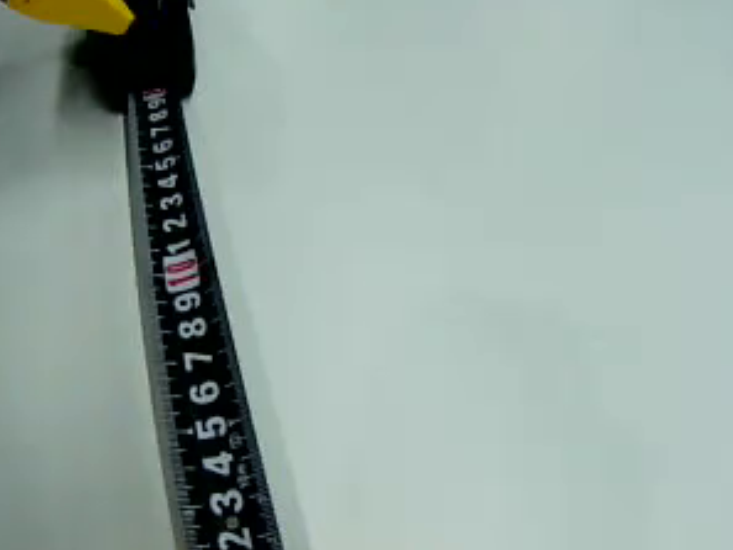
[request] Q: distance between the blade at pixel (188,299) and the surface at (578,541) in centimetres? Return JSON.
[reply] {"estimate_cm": 14.1}
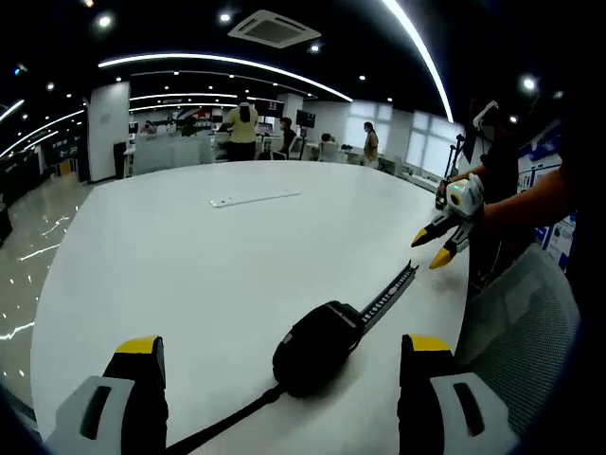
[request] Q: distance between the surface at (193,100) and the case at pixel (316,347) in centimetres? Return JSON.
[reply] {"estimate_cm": 781.3}
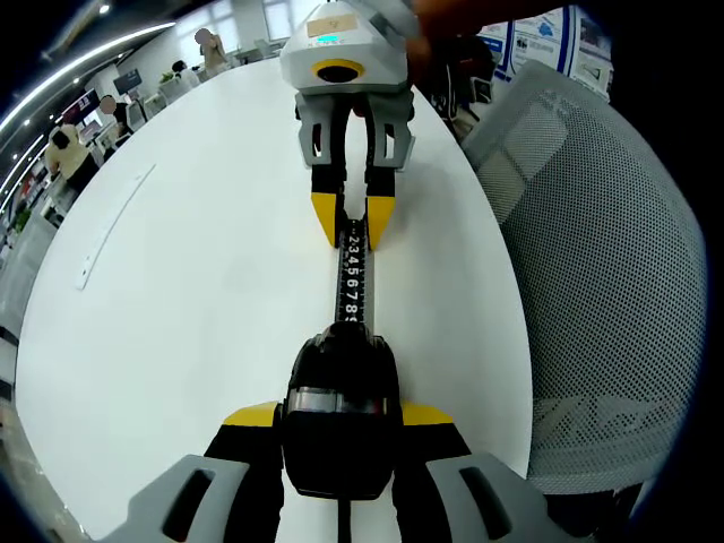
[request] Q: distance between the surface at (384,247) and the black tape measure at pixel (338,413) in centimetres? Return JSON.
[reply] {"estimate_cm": 15.8}
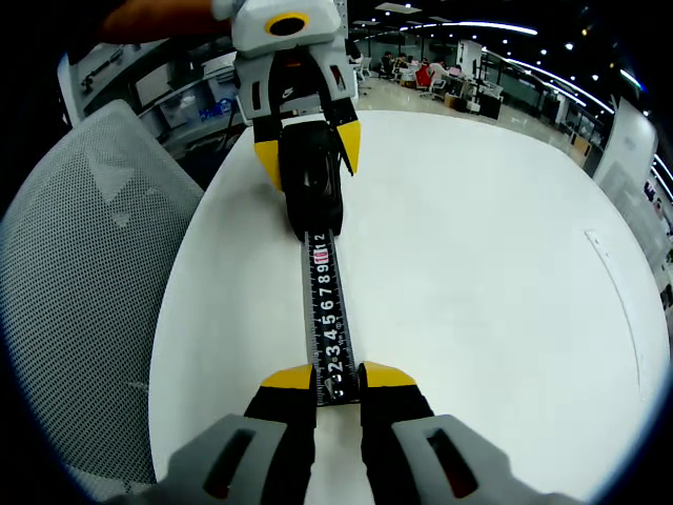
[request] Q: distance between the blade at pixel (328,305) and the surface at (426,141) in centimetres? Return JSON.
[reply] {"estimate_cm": 34.0}
